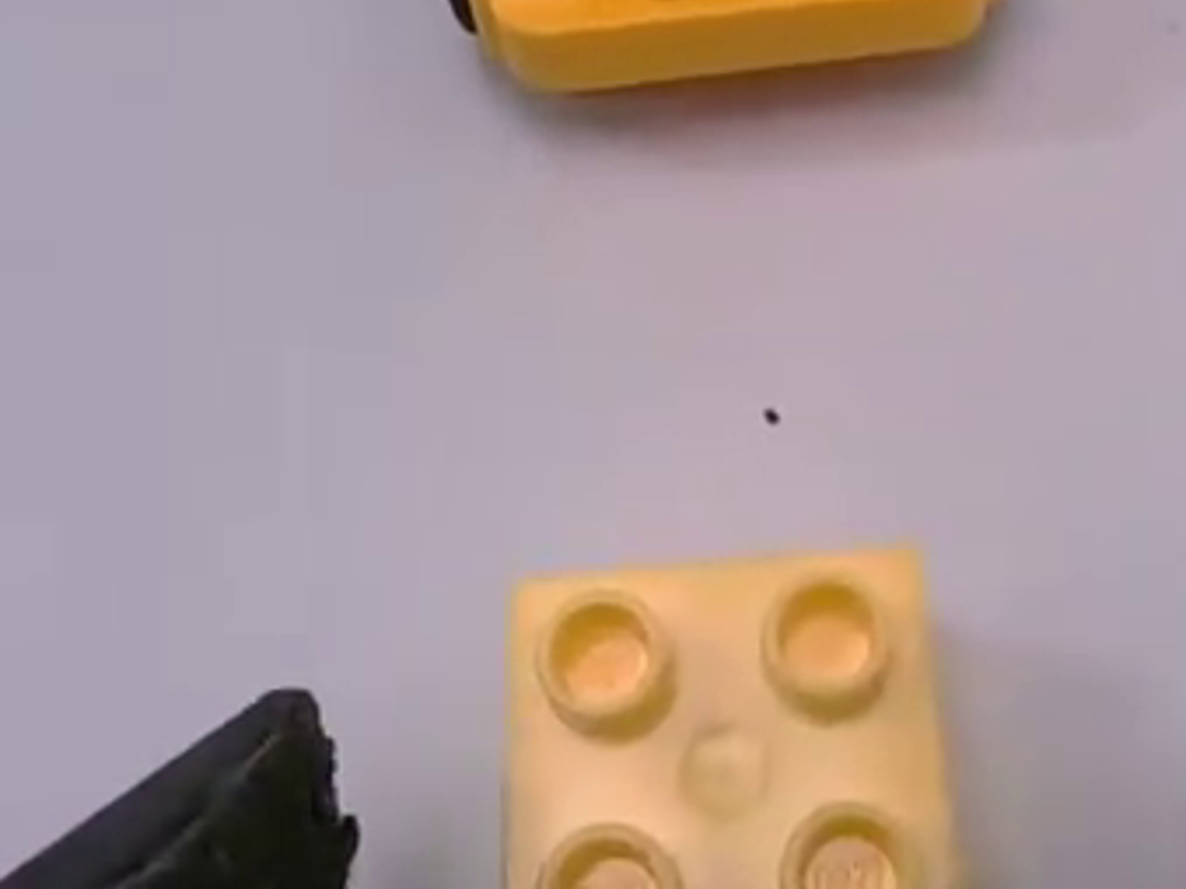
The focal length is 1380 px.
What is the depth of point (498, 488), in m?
0.131
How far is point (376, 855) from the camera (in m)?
0.114
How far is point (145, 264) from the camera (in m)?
0.146
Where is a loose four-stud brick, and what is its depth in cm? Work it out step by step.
Position in the image: (736, 806)
Edges: (505, 815), (953, 815)
Apparent span = 953 - 505 = 448 px
Real span ~ 3.1 cm
Distance from the camera = focal length * real span / apparent span = 1380 * 3.1 / 448 = 9.5 cm
